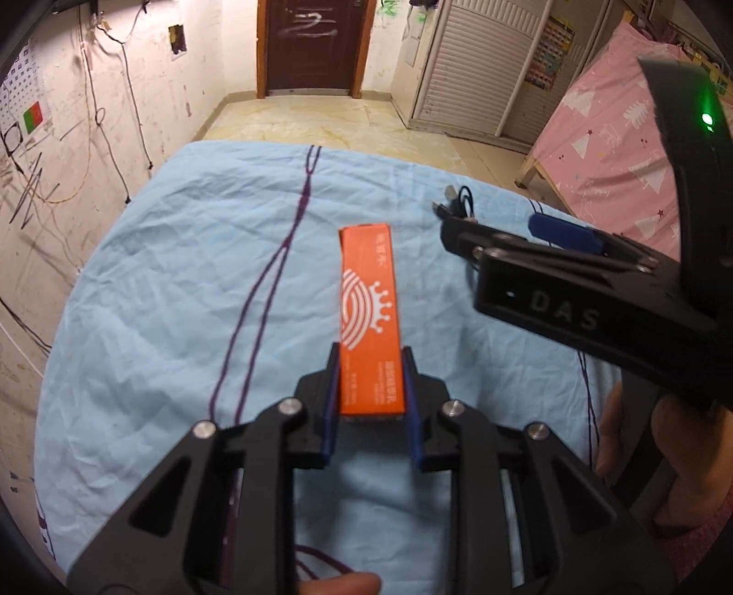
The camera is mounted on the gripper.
the orange box width, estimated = 0.02 m
greater camera distance (the orange box, the light blue cloth) = The light blue cloth
